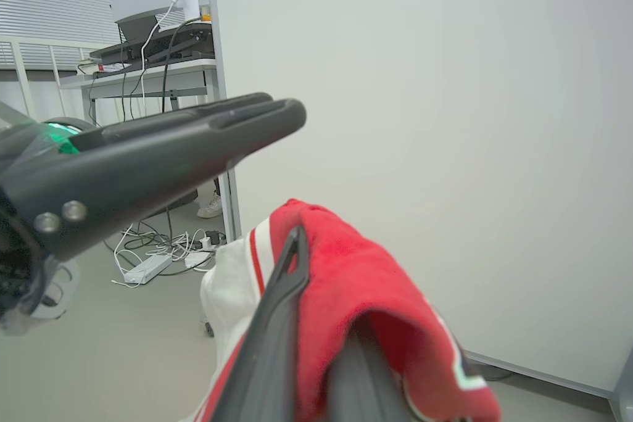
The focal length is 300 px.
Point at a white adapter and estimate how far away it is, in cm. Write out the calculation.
Pixel: (153, 266)
Edges: (127, 282), (170, 256)
Apparent span = √((170 − 127)² + (282 − 256)²) = 50 px
True span ≈ 19.8 cm
Depth = focal length × true span / apparent span = 300 × 19.8 / 50 = 118.8 cm
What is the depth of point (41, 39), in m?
1.847
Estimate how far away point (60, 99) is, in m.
1.820
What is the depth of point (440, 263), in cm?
67.0
